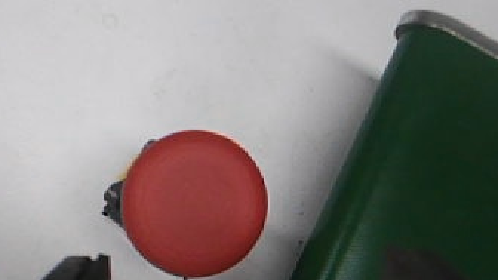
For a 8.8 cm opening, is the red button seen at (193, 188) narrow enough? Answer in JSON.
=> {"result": true}
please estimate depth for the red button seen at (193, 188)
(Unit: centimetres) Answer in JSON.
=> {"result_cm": 18.7}
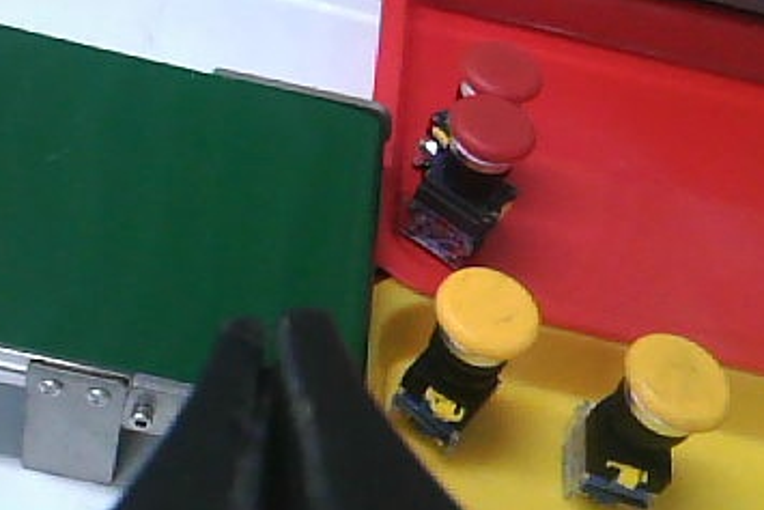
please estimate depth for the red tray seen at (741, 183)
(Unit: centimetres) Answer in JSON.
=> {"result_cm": 56.1}
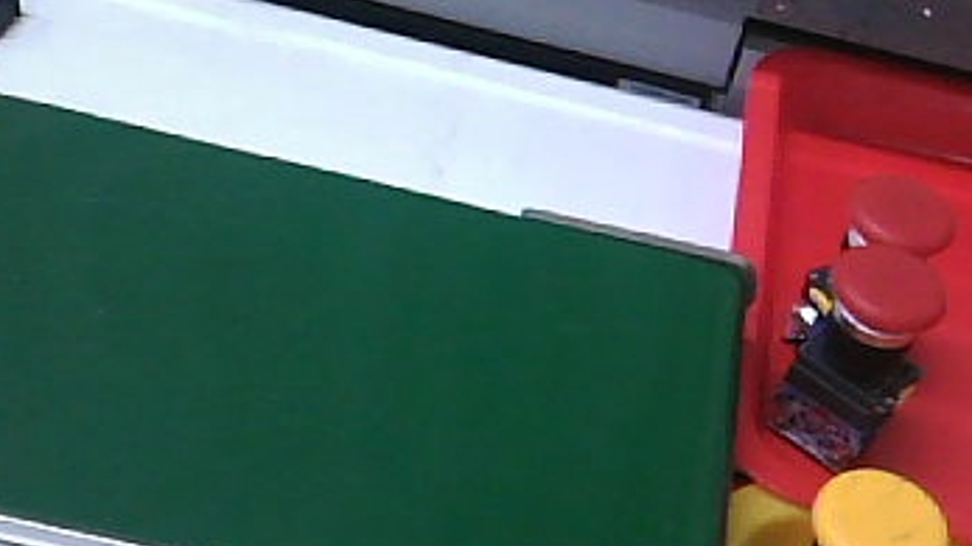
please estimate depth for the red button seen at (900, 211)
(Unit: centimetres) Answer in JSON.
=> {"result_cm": 46.6}
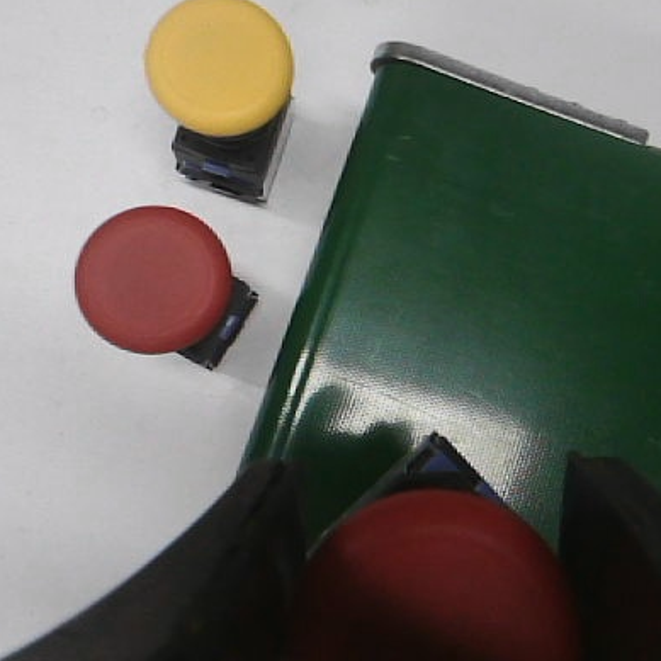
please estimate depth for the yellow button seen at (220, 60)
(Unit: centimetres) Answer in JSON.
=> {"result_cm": 22.0}
